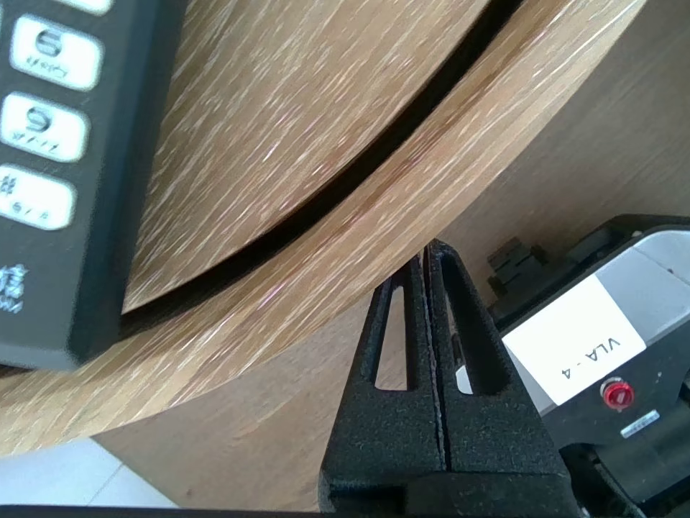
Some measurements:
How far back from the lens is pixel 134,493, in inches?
It's about 33.1in away.

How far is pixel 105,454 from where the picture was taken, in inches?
The camera is 33.7in from pixel 105,454.

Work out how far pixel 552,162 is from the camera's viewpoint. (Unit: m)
I'd estimate 0.619m.

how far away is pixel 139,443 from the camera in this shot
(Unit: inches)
Approximately 33.4in.

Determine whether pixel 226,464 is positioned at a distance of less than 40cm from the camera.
No.

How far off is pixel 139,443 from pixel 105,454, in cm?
It's about 6.6cm.

